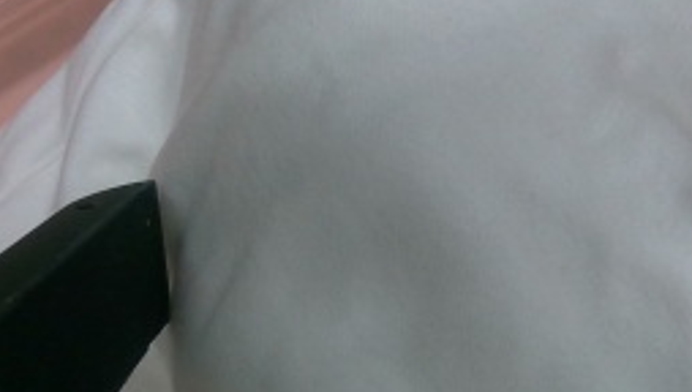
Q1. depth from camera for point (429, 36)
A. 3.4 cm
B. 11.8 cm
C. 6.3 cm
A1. C

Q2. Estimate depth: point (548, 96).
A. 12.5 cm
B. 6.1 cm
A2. B

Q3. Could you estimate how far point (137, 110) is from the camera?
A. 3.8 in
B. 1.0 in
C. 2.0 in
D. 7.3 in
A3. A

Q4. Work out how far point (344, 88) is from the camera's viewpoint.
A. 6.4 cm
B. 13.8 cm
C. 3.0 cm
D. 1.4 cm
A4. A

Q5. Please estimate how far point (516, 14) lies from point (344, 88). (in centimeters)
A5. 2.1 cm

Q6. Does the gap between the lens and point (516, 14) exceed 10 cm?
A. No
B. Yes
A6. A

